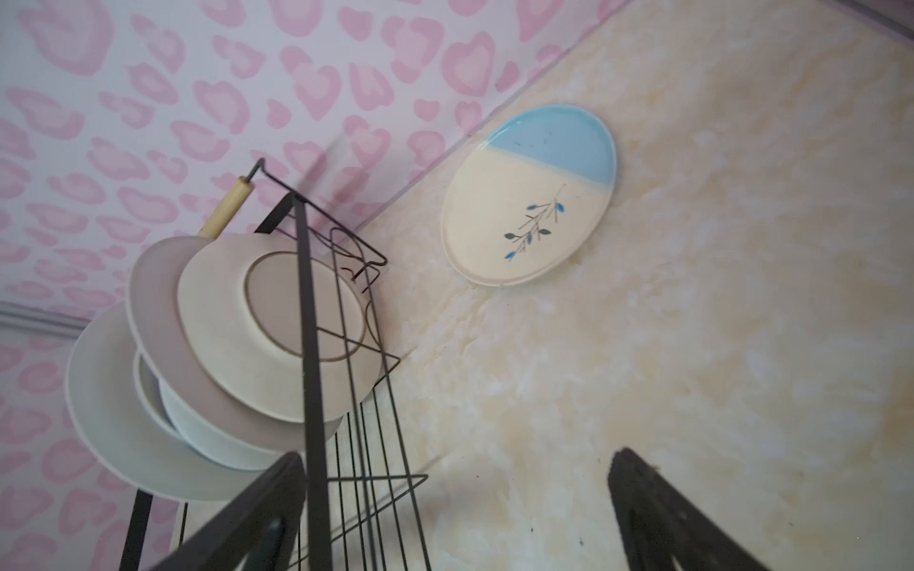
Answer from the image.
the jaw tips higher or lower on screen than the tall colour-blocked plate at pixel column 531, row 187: lower
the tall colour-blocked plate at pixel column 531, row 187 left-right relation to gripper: right
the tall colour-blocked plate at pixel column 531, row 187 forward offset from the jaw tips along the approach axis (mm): 299
